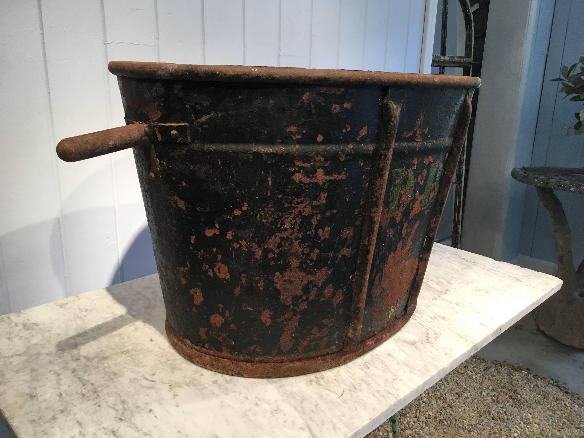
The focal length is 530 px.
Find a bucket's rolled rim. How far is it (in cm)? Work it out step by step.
Pixel: (286, 75)
Endpoints: (108, 66), (479, 84)
Size in the image = √((479 - 108)² + (84 - 66)²) = 371 px
Actual size ≈ 49.4 cm
Depth = focal length × actual size / size in the image = 530 × 49.4 / 371 = 70.6 cm
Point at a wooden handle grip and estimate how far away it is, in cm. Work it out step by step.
Pixel: (101, 143)
Endpoints: (56, 152), (144, 134)
Size in the image = √((144 - 56)² + (152 - 134)²) = 90 px
Actual size ≈ 12.0 cm
Depth = focal length × actual size / size in the image = 530 × 12.0 / 90 = 70.7 cm
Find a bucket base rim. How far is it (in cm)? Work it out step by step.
Pixel: (282, 365)
Endpoints: (186, 358), (408, 320)
Size in the image = √((408 - 186)² + (358 - 320)²) = 225 px
Actual size ≈ 37.3 cm
Depth = focal length × actual size / size in the image = 530 × 37.3 / 225 = 87.9 cm
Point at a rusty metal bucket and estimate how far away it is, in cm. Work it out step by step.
Pixel: (288, 204)
Endpoints: (57, 152), (442, 207)
Size in the image = √((442 - 57)² + (207 - 152)²) = 389 px
Actual size ≈ 58.5 cm
Depth = focal length × actual size / size in the image = 530 × 58.5 / 389 = 79.7 cm
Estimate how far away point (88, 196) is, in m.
1.212
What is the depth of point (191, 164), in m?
0.762
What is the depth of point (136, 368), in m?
0.869
